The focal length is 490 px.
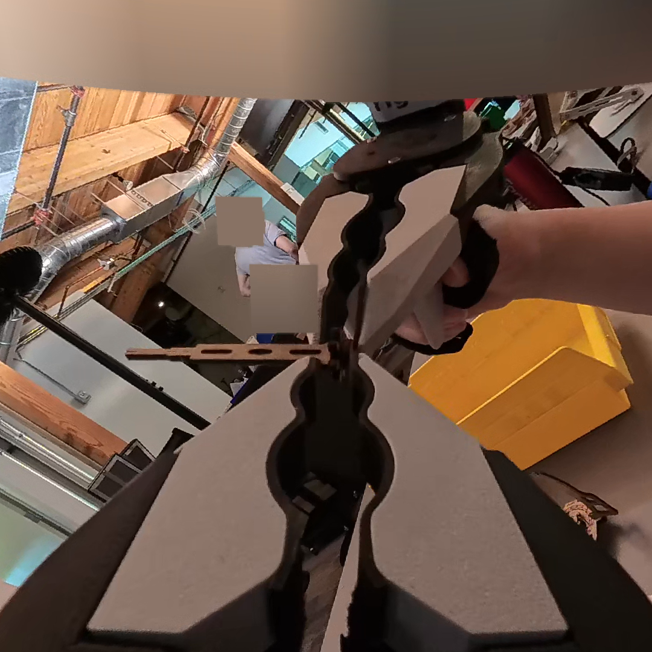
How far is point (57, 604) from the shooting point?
0.063 m

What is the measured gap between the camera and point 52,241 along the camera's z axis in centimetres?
429.3

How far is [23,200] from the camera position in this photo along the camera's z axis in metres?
4.134

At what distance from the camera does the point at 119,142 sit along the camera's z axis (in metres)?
5.402

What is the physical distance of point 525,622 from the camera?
0.059 metres

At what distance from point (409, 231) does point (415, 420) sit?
3.86 inches

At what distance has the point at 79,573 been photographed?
0.223 feet

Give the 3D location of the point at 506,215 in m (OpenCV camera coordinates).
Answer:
(0.103, -0.058, 0.284)

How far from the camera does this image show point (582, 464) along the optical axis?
45.0 centimetres

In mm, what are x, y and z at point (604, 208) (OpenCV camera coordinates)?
(166, -65, 297)

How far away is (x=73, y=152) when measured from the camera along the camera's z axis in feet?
15.777

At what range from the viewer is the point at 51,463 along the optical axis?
14.446ft

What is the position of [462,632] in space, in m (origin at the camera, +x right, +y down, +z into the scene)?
(0.018, 0.041, 0.057)
